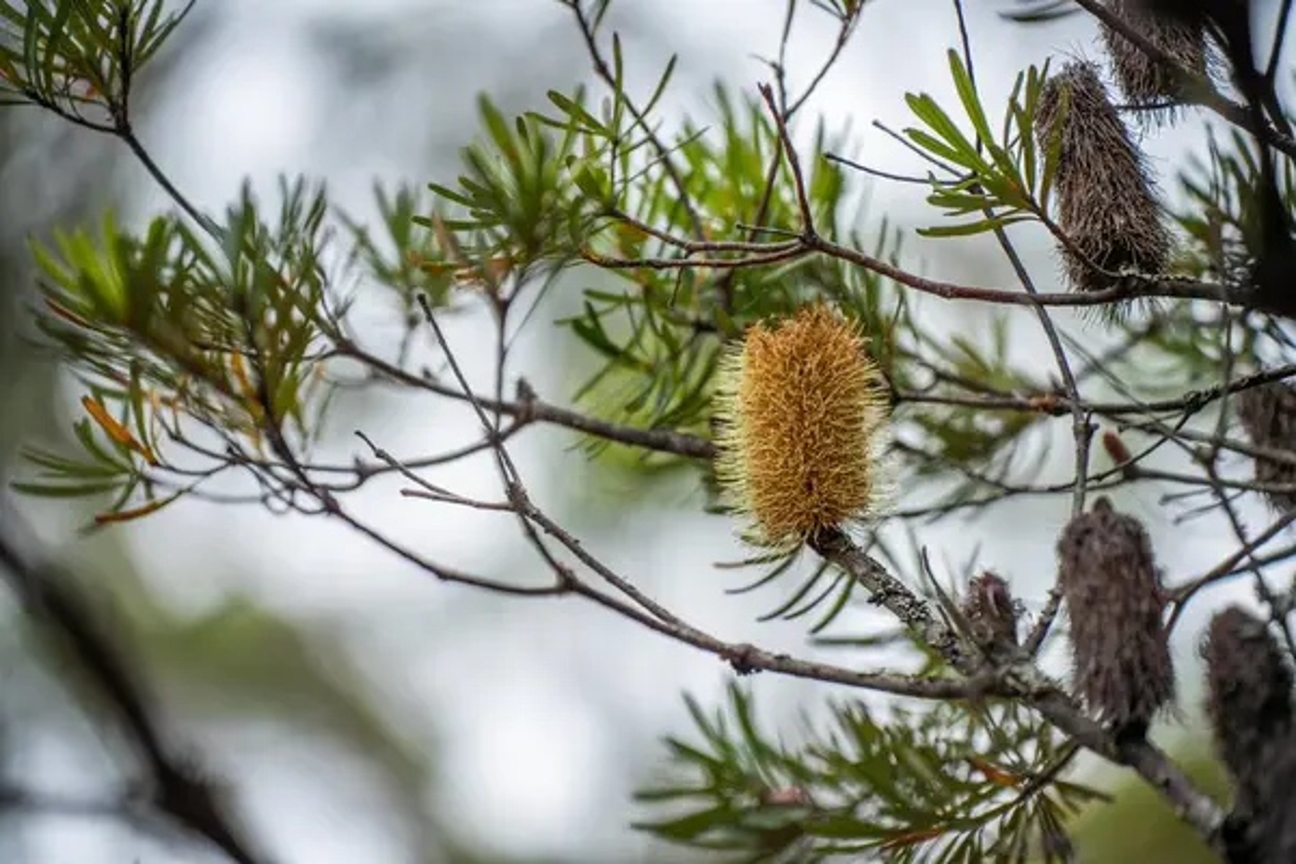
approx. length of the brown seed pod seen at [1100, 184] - 3 inches
